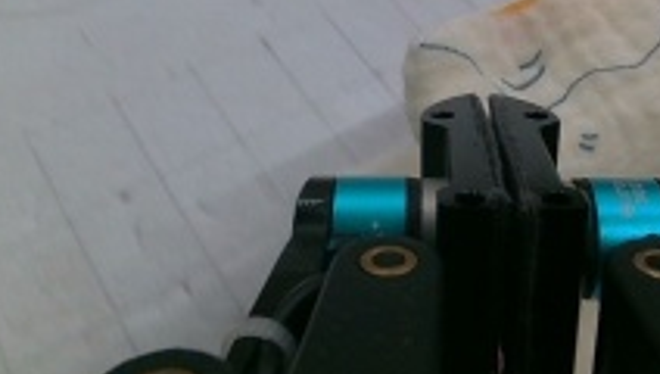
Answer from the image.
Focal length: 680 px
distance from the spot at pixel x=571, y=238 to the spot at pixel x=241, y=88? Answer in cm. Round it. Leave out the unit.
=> 11
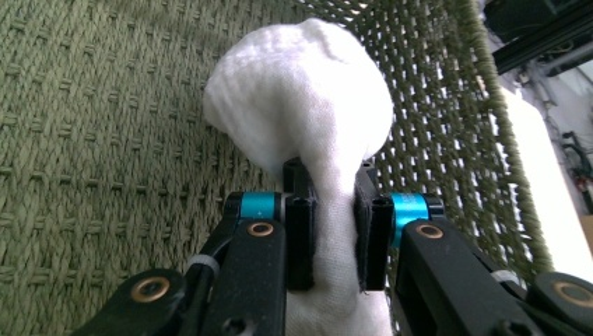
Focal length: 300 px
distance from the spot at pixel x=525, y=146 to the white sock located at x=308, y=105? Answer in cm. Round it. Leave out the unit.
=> 59
